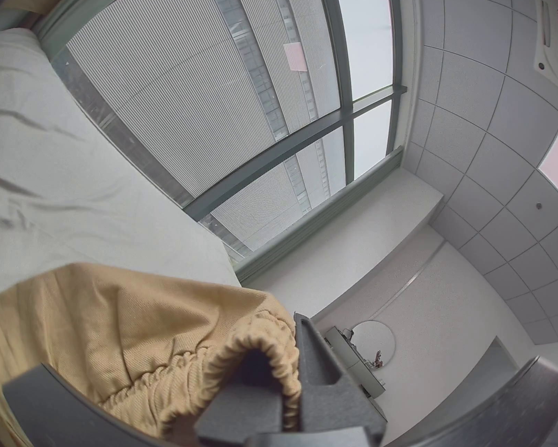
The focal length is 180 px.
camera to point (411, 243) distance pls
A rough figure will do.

roughly 2.4 m

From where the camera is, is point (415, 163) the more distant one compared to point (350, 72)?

yes

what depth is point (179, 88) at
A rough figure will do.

roughly 0.8 m

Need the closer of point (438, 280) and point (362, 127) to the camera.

point (362, 127)

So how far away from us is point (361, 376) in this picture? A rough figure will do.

roughly 1.5 m

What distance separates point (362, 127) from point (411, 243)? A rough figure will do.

roughly 1.9 m

